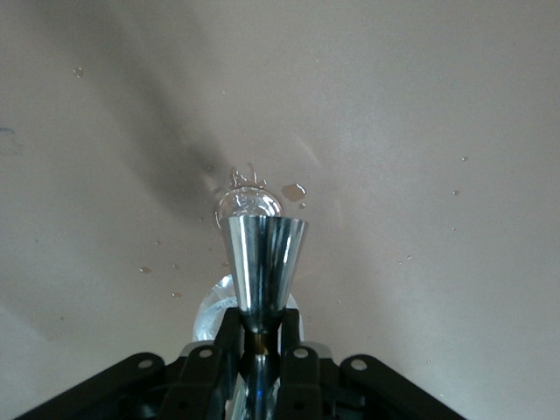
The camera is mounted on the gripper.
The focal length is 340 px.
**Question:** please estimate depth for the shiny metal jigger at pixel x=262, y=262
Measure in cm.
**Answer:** 15 centimeters or so.

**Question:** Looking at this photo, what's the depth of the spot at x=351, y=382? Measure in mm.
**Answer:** 105 millimeters or so.

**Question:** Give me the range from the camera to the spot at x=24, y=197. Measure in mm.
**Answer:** The depth is 319 millimeters.

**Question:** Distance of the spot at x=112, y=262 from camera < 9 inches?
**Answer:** No.

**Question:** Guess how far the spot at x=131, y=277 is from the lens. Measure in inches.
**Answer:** 15 inches or so.

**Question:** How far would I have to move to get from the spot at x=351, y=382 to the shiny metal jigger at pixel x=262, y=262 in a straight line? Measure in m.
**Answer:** It's about 0.06 meters.

